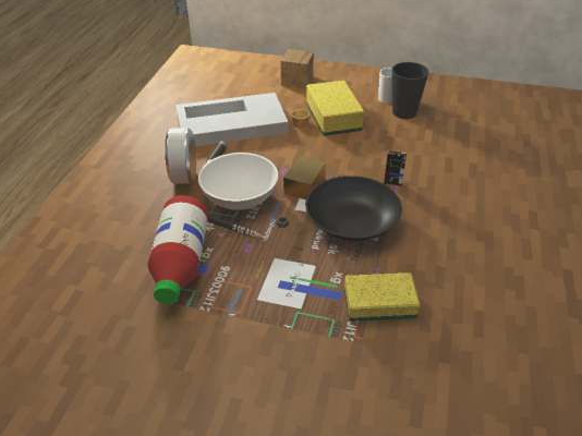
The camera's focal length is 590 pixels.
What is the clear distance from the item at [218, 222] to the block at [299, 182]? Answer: 0.100m
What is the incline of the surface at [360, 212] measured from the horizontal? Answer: 0 deg
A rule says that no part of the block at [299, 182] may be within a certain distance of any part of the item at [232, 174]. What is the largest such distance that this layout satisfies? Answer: 0.010m
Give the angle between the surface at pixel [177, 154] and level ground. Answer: 51 deg
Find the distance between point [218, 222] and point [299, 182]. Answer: 0.136m
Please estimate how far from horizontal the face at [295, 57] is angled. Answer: 1 deg
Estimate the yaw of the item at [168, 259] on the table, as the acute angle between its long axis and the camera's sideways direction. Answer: 88 deg
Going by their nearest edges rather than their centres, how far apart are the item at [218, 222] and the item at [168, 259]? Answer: 0.014m
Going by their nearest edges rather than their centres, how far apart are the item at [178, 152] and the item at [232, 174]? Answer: 0.015m
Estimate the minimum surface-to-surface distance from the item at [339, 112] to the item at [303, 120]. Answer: 0.012m
